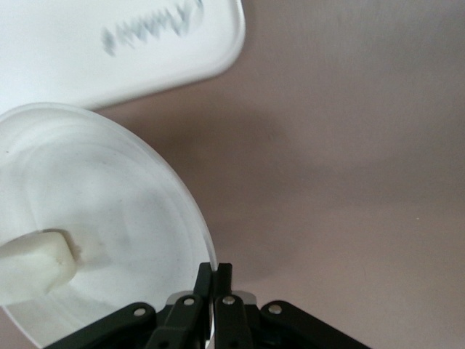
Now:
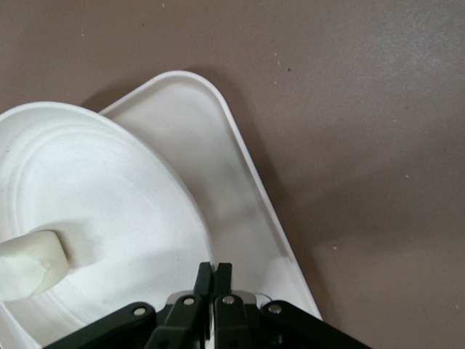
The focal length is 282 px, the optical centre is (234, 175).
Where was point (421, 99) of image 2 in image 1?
out of view
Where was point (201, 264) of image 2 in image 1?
on the gripper
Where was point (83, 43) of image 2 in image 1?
out of view
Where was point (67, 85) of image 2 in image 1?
out of view
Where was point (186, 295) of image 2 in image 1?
on the gripper
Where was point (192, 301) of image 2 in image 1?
on the gripper
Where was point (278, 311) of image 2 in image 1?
on the gripper
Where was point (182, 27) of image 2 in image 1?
out of view
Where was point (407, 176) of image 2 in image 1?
out of view
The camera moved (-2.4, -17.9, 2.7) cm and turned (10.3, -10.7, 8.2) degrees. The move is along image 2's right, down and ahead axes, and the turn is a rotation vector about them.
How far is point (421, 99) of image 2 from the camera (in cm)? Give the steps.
In image 1: out of view, so can't triangulate
Depth by eye ≈ 14.6 cm
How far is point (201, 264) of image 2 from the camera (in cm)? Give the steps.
In image 1: it moves with the camera, so can't triangulate
Depth by eye ≈ 15.5 cm
